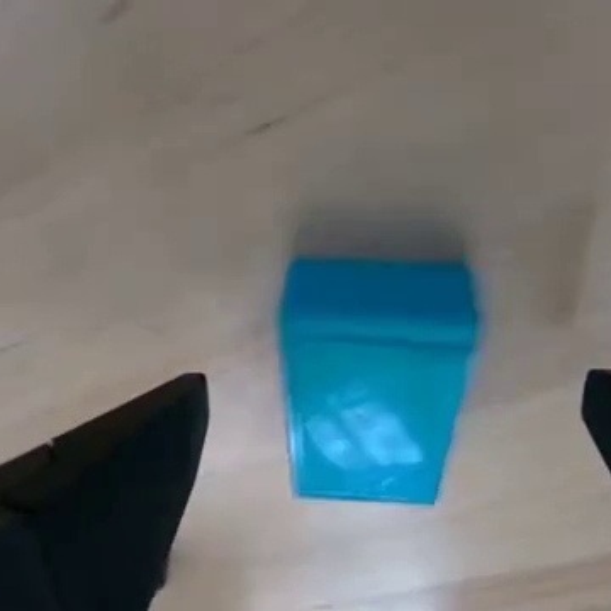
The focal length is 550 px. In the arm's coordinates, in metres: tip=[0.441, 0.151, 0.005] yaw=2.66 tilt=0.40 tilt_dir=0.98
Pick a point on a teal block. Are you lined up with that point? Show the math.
Teal block: at (375, 377)
Going straight down, the gripper lands at: (404, 397)
Error right in the image ≈ -0.006 m
Error up in the image ≈ 0.015 m
Image right, in the arm's axes = (cos(yaw), sin(yaw)) = (cos(2.66), sin(2.66)) = (-0.886, 0.463)
Image up, in the arm's axes = (-sin(yaw), cos(yaw)) = (-0.463, -0.886)
Move = error right * image right + error up * image up = -0.006 * (-0.886, 0.463) + 0.015 * (-0.463, -0.886) = (-0.002, -0.016) m
Target = tip + move = (0.441, 0.151) + (-0.002, -0.016) = (0.439, 0.135) m
Length of the move = sqrt((-0.002)^2 + (-0.016)^2) = 0.016 m
Lined up (within 0.02 m)? 0.016 < 0.02, so yes
